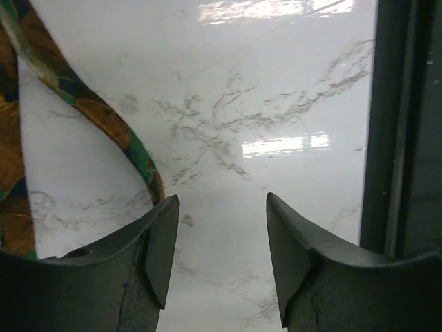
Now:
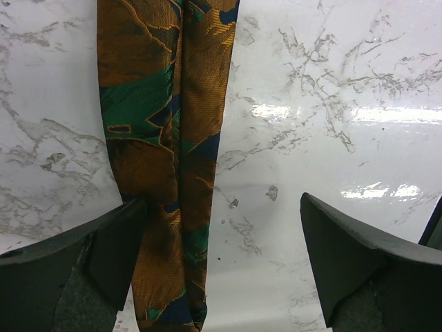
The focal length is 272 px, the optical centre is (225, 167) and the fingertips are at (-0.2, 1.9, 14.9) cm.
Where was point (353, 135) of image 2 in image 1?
[245, 165]
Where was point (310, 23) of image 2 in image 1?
[176, 90]
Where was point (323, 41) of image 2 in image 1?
[191, 100]
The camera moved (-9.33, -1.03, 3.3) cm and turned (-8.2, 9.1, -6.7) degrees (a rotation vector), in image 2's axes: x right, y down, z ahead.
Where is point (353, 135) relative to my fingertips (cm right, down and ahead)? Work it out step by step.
In image 1: (245, 165)
Lens distortion: small
Without the rotation = (245, 165) rotated by (8.2, -9.1, 6.7) degrees = (204, 126)
Parallax in x = 204 − 353 = -149 px
Pixels from centre = 204 − 225 = -21 px
Depth = (focal length × move right − pixels from centre × move ahead) / parallax = (272 × (-9.33) − (-21) × 3.3) / (-149) = (-2537.76 − (-69.3)) / (-149) = -2468.46 / (-149) = 16.6 cm
Right of the camera = (x − centre x) × depth / focal length = (353 − 225) × 16.6 / 272 = 7.8 cm
Down from the camera = (y − centre y) × depth / focal length = (135 − 167) × 16.6 / 272 = -2.0 cm
From the fingertips = (right, down, depth) − fingertips = (7.8, -2.0, 16.6) − (-0.2, 1.9, 14.9) = (8.0, -3.9, 1.7) cm
Between the fingers? no
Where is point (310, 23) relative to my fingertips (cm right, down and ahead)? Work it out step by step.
In image 1: (176, 90)
Lens distortion: small
Without the rotation = (176, 90) rotated by (8.2, -9.1, 6.7) degrees = (138, 33)
Parallax in x = 138 − 310 = -172 px
Pixels from centre = 138 − 225 = -87 px
Depth = (focal length × move right − pixels from centre × move ahead) / parallax = (272 × (-9.33) − (-87) × 3.3) / (-172) = (-2537.76 − (-287.1)) / (-172) = -2250.66 / (-172) = 13.1 cm
Right of the camera = (x − centre x) × depth / focal length = (310 − 225) × 13.1 / 272 = 4.1 cm
Down from the camera = (y − centre y) × depth / focal length = (23 − 167) × 13.1 / 272 = -6.9 cm
From the fingertips = (right, down, depth) − fingertips = (4.1, -6.9, 13.1) − (-0.2, 1.9, 14.9) = (4.3, -8.8, -1.8) cm
Between the fingers? no
